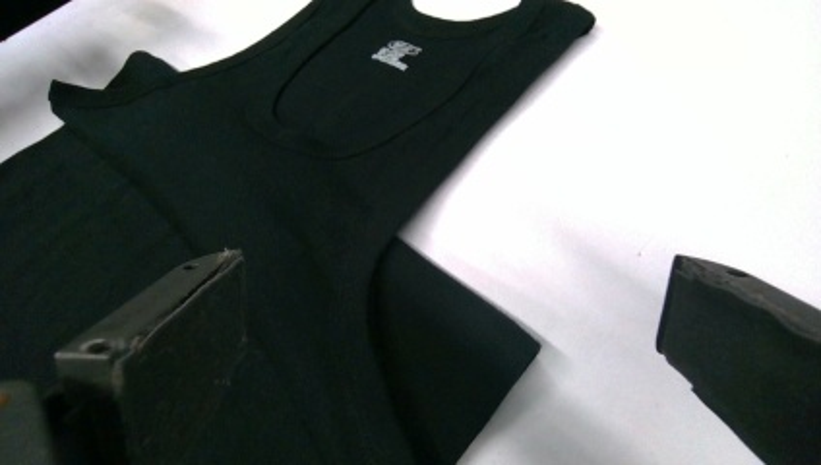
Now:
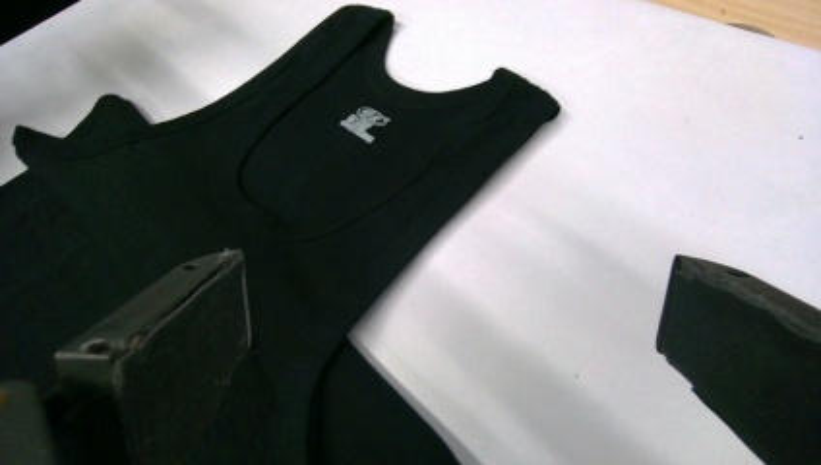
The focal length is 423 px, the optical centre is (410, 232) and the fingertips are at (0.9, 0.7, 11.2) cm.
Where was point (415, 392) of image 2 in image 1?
[468, 280]
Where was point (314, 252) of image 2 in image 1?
[357, 166]
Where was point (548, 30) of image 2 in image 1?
out of view
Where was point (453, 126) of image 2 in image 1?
[487, 47]
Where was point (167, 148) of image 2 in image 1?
[200, 89]
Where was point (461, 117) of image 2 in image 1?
[495, 38]
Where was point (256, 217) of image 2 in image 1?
[295, 142]
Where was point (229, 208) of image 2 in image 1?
[267, 135]
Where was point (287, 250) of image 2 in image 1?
[330, 167]
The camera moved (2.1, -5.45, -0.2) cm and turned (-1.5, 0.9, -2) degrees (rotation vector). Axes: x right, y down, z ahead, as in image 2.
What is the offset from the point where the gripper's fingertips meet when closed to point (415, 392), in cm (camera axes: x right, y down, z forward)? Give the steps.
Match in image 1: (468, 280)
Lens distortion: small
With the camera's turn undone = (468, 280) rotated by (1.5, -0.9, 2) degrees = (460, 271)
Parallax in y = 271 − 392 = -121 px
Pixels from centre = 271 − 232 = 39 px
Depth = (focal length × move down − pixels from centre × move ahead) ÷ parallax = (423 × (-5.45) − 39 × (-0.2)) ÷ (-121) = (-2305.35 − (-7.8)) ÷ (-121) = -2297.55 ÷ (-121) = 19.0 cm
Right of the camera = (x − centre x) × depth ÷ focal length = (415 − 410) × 19.0 ÷ 423 = 0.2 cm
Down from the camera = (y − centre y) × depth ÷ focal length = (392 − 232) × 19.0 ÷ 423 = 7.2 cm
From the fingertips = (right, down, depth) − fingertips = (0.2, 7.2, 19.0) − (0.9, 0.7, 11.2) = (-0.7, 6.5, 7.8) cm
If I closed now, would that point be between the fingertips? no
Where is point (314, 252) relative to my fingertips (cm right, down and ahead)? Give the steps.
Match in image 1: (357, 166)
Lens distortion: small
With the camera's turn undone = (357, 166) rotated by (1.5, -0.9, 2) degrees = (353, 153)
Parallax in y = 153 − 252 = -99 px
Pixels from centre = 153 − 232 = -79 px
Depth = (focal length × move down − pixels from centre × move ahead) ÷ parallax = (423 × (-5.45) − (-79) × (-0.2)) ÷ (-99) = (-2305.35 − 15.8) ÷ (-99) = -2321.15 ÷ (-99) = 23.4 cm
Right of the camera = (x − centre x) × depth ÷ focal length = (314 − 410) × 23.4 ÷ 423 = -5.3 cm
Down from the camera = (y − centre y) × depth ÷ focal length = (252 − 232) × 23.4 ÷ 423 = 1.1 cm
From the fingertips = (right, down, depth) − fingertips = (-5.3, 1.1, 23.4) − (0.9, 0.7, 11.2) = (-6.2, 0.4, 12.2) cm
If I closed now, would that point be between the fingertips? no
